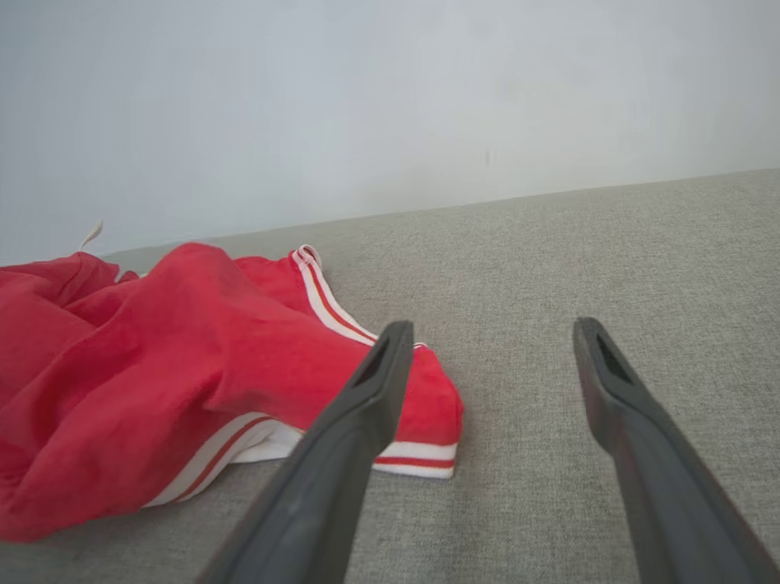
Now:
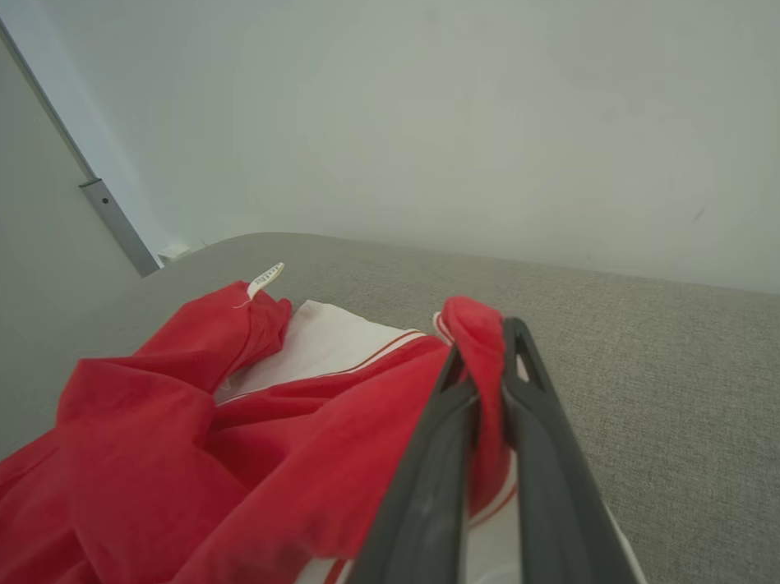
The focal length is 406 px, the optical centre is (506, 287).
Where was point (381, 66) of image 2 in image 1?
[175, 72]
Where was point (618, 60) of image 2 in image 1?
[383, 34]
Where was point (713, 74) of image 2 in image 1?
[457, 34]
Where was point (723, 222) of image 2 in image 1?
[506, 153]
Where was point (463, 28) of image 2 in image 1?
[244, 25]
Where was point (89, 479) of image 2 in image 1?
out of view
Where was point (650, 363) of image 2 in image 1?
[425, 243]
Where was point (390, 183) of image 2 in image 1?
[216, 184]
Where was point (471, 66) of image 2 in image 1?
[261, 58]
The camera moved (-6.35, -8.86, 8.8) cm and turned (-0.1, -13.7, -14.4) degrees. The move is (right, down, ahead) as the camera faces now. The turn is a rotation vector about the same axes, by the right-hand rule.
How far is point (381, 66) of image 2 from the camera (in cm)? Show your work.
Same point in image 1: (175, 72)
Lens distortion: too large to triangulate
Depth ≈ 50.4 cm
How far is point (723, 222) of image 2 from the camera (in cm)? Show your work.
Same point in image 1: (506, 153)
Lens distortion: small
Without the rotation = (506, 153) rotated by (0.1, 13.7, 14.4) degrees = (639, 164)
Disparity in x = 639 - 723 = -84 px
Pixels from centre = 639 - 506 = 133 px
Depth = (focal length × move right - pixels from centre × move ahead) / disparity = (406 × (-6.35) - 133 × 8.8) / (-84) = (-2578.1 - 1170.4) / (-84) = -3748.5 / (-84) = 44.6 cm
